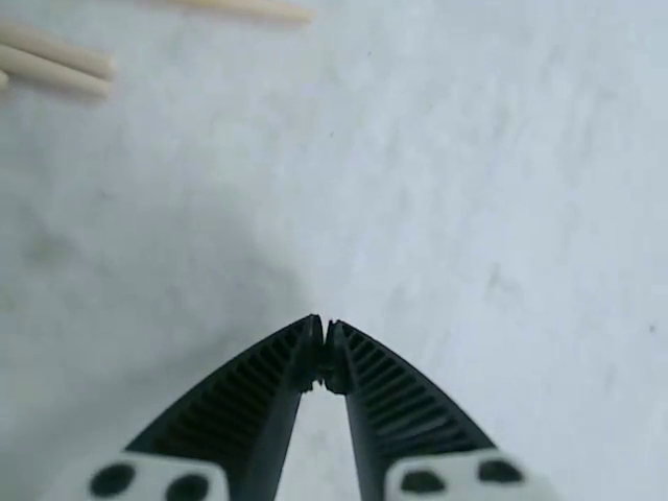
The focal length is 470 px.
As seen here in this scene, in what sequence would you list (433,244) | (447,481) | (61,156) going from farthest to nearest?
1. (433,244)
2. (61,156)
3. (447,481)

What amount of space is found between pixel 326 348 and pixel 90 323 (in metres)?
0.06

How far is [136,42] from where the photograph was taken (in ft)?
0.40

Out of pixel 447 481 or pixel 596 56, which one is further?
pixel 596 56

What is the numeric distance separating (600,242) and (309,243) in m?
0.11

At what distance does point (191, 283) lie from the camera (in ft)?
0.42

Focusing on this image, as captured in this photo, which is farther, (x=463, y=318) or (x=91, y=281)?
(x=463, y=318)

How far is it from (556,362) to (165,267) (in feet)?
0.45

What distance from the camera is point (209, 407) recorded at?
0.09 metres

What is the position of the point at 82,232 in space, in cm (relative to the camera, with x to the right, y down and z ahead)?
(-6.5, -0.5, 11.8)

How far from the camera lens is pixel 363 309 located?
144mm

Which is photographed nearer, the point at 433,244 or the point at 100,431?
the point at 100,431

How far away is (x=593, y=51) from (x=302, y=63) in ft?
0.37

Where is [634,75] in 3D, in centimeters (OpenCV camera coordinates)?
(11.1, -6.7, 18.1)

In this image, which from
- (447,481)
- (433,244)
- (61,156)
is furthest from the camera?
(433,244)

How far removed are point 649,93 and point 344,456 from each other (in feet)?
0.58

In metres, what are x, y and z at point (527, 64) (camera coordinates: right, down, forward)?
(0.063, -0.065, 0.163)

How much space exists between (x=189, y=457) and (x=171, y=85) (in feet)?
0.30

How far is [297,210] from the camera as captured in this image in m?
0.14

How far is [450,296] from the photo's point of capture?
155mm

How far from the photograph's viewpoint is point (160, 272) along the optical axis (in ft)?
0.41

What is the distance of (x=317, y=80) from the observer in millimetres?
138

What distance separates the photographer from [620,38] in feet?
0.58
